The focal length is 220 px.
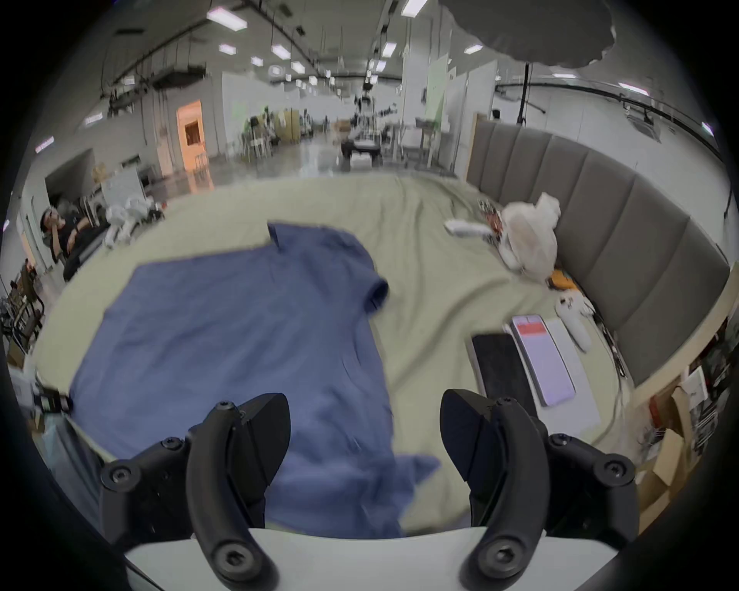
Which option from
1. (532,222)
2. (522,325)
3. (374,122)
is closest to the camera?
(522,325)

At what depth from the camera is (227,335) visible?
0.276 m

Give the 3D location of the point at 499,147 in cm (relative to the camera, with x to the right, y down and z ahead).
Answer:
(50.7, -58.2, 62.5)

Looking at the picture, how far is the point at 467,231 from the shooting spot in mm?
518

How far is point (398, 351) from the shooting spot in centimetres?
28.0

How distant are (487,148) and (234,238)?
0.994m

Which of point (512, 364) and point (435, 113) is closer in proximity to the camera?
point (512, 364)

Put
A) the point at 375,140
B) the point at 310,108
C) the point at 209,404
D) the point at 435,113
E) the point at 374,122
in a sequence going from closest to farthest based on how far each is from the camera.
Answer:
the point at 209,404 < the point at 435,113 < the point at 374,122 < the point at 375,140 < the point at 310,108

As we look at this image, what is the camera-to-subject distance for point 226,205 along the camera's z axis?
0.651 metres

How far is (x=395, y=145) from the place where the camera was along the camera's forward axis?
3203mm

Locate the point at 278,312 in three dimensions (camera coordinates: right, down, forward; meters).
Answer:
(-0.139, 0.024, 0.314)

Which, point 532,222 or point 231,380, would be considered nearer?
point 231,380

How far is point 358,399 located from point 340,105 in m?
7.088

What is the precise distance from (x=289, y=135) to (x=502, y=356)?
729.1 centimetres

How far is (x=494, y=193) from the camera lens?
0.724 m

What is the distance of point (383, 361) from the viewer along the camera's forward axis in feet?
0.883

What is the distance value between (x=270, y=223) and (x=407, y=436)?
47.1 centimetres

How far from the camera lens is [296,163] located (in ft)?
11.239

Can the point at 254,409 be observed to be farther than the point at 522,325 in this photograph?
No

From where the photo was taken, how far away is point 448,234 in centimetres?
51.4

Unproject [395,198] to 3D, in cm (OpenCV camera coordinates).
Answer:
(8.5, -32.0, 67.1)

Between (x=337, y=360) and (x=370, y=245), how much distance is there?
27.3 centimetres

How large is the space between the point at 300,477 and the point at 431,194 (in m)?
0.843
